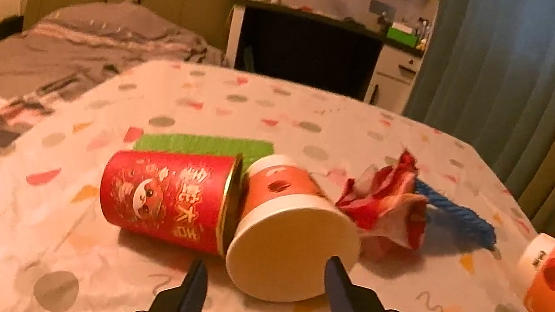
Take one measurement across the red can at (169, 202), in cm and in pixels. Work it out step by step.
Real size ≈ 5.1 cm
Opposite edges: (168, 241), (172, 153)
Size in the image = √((172 - 168)² + (241 - 153)²) = 88 px
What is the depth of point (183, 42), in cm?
115.9
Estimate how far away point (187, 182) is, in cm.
14.7
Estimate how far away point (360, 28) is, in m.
1.09
